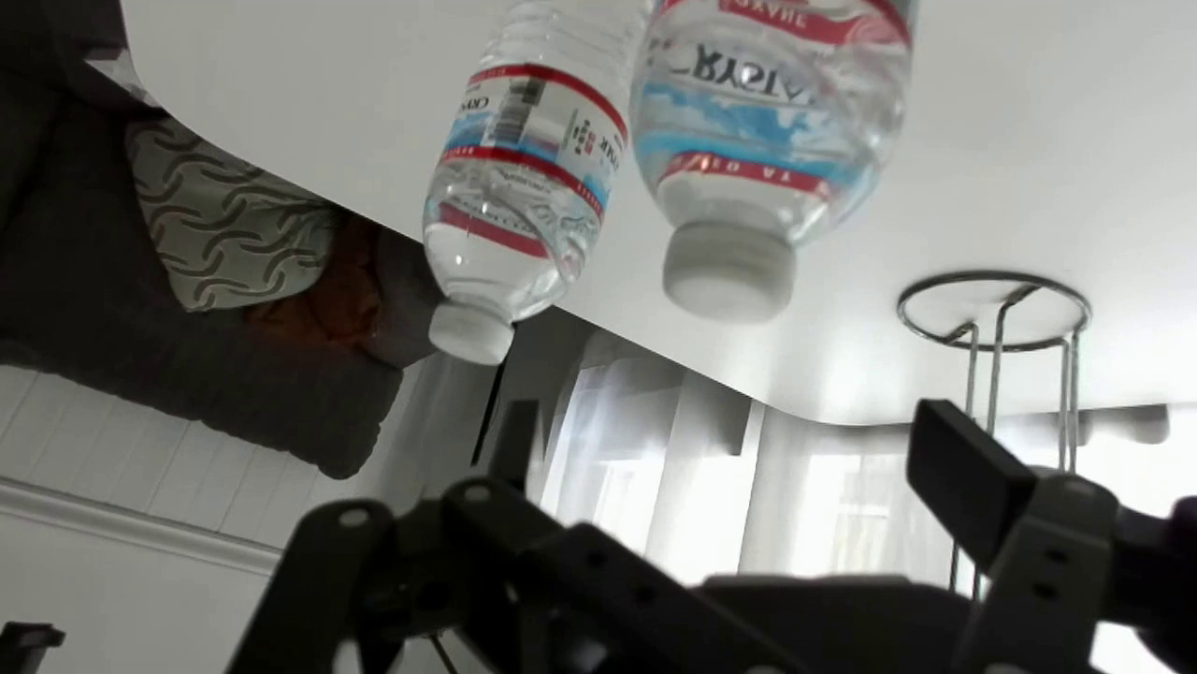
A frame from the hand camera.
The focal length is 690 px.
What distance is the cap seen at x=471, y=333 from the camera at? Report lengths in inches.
9.3 inches
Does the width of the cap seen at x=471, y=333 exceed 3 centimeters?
no
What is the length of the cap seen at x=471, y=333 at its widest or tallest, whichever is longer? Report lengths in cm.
2.8 centimeters
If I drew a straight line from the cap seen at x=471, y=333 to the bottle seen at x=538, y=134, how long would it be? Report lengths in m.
0.071 meters
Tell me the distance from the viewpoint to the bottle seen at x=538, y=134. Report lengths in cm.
23.3 centimeters
